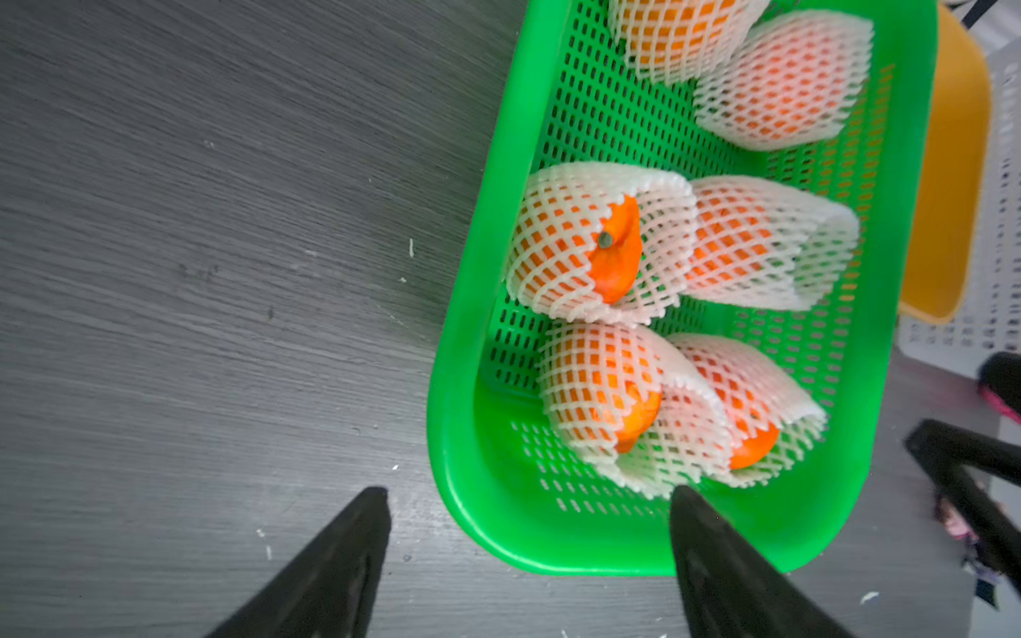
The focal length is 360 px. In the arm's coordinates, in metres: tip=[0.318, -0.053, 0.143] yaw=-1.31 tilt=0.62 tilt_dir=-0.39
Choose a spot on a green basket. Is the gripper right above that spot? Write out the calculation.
Green basket: pixel (551, 517)
Going straight down, the gripper lands at: (484, 463)
Gap right in the image ≈ 0.030 m
Gap up in the image ≈ -0.028 m
Image right, in the arm's axes = (cos(yaw), sin(yaw)) = (cos(-1.31), sin(-1.31)) = (0.258, -0.966)
Image up, in the arm's axes = (-sin(yaw), cos(yaw)) = (0.966, 0.258)
Move = gap right × image right + gap up × image up = 0.030 × (0.258, -0.966) + (-0.028) × (0.966, 0.258) = (-0.019, -0.036) m
Target = tip + move = (0.318, -0.053) + (-0.019, -0.036) = (0.299, -0.089) m
Distance to move = √((-0.019)² + (-0.036)²) = 0.041 m
Lined up (within 0.02 m)? 0.041 ≥ 0.02, so no
